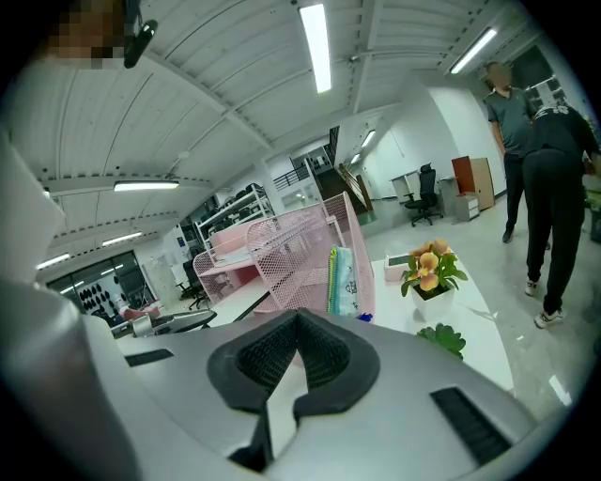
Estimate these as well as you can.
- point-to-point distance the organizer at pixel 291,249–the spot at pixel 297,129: 344 centimetres
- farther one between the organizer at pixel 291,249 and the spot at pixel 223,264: the spot at pixel 223,264
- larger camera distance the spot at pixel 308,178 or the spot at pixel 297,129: the spot at pixel 308,178
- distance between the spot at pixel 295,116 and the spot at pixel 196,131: 182 centimetres
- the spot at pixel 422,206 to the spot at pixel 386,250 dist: 125 centimetres
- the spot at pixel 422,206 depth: 223 centimetres
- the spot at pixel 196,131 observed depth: 160 centimetres
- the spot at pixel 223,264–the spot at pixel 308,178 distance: 467 centimetres
